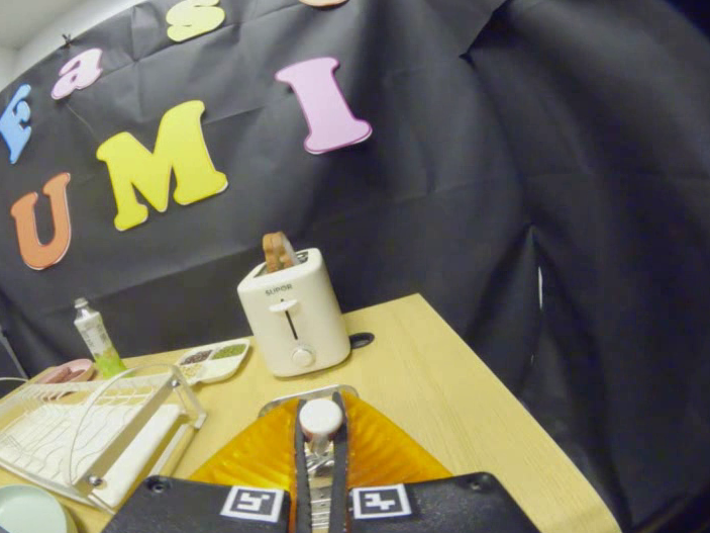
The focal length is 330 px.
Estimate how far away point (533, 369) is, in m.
0.823
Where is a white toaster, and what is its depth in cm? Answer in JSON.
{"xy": [288, 296], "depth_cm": 41.6}
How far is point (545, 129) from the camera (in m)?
0.506
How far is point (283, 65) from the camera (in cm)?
70.9
